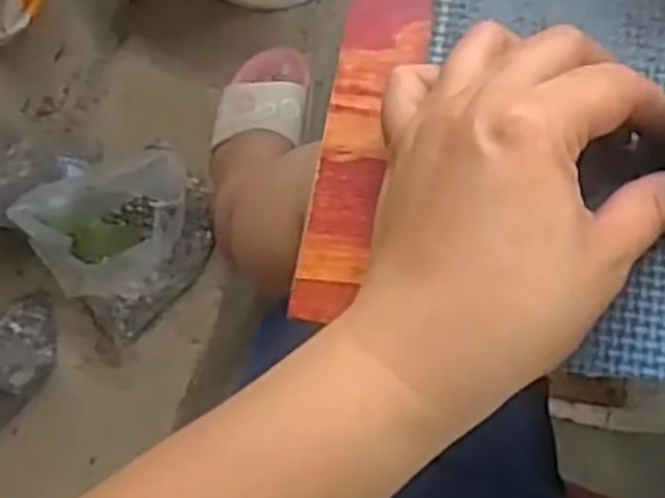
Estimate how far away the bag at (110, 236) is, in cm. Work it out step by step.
Edges: (32, 188), (143, 334)
Actual span ≈ 18.4 cm
Apparent span = √((143 − 32)² + (334 − 188)²) = 183 px
Focal length ≈ 880 px
Distance = focal length × actual span ÷ apparent span = 880 × 18.4 ÷ 183 = 88.5 cm
